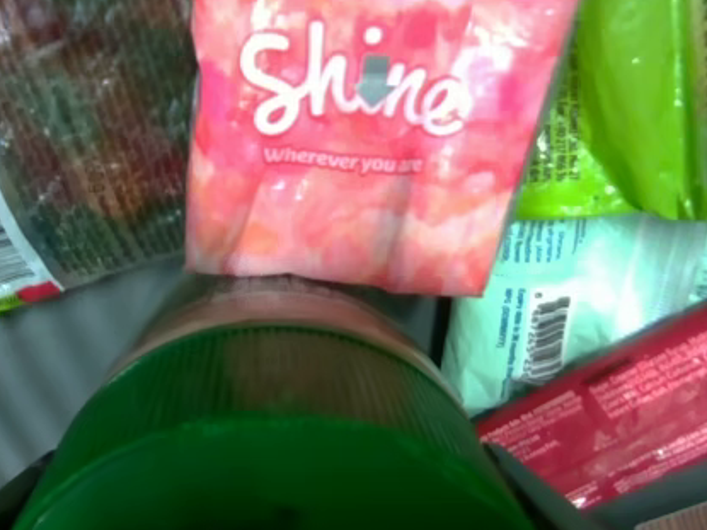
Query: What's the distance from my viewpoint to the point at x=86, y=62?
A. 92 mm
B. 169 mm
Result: A. 92 mm
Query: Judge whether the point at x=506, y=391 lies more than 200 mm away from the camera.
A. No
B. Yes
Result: A. No
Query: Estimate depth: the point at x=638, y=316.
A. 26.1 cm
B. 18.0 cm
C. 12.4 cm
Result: C. 12.4 cm
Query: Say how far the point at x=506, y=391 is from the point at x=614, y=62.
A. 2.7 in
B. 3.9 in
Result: A. 2.7 in
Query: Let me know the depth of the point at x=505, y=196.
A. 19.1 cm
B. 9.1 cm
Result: B. 9.1 cm
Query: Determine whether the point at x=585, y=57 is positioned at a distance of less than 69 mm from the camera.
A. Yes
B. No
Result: B. No
